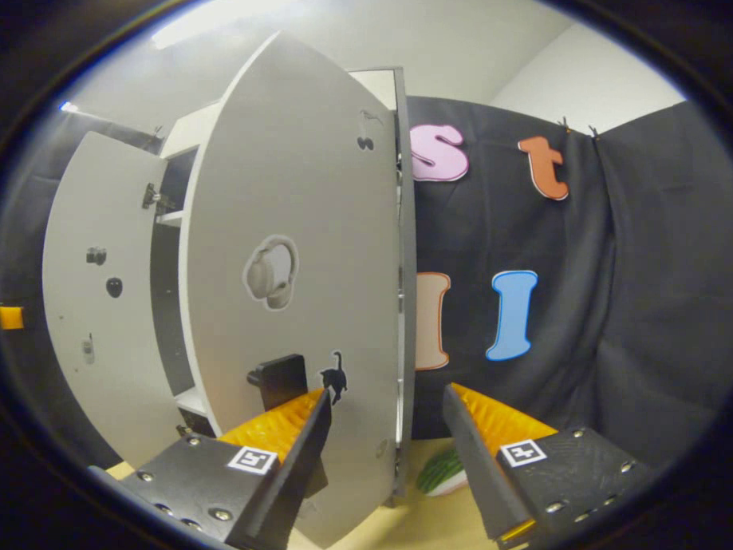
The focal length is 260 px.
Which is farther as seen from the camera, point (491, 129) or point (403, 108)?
point (491, 129)

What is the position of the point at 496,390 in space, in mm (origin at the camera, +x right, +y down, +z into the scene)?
(450, 456, 723)

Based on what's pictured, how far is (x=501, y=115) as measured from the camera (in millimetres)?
680

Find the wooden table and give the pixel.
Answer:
[419,532]

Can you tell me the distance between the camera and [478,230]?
699 mm

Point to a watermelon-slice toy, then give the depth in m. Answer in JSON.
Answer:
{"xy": [439, 473], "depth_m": 0.468}

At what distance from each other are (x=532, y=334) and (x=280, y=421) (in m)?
0.860

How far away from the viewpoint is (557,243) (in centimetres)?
67.4

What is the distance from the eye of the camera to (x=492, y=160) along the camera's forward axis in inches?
26.91

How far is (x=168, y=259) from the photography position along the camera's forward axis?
1.485ft

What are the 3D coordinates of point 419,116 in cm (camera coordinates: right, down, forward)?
(16.9, -61.2, 70.3)

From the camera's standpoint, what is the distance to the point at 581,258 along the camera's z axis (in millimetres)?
658

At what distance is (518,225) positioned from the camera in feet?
2.250

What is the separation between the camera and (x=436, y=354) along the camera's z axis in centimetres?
73.1

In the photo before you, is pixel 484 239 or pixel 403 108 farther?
pixel 484 239

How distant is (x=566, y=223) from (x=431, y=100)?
2.255 feet

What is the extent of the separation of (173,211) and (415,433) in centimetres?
107.5

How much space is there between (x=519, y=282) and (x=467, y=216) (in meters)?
0.286

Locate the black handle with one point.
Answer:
(277, 373)
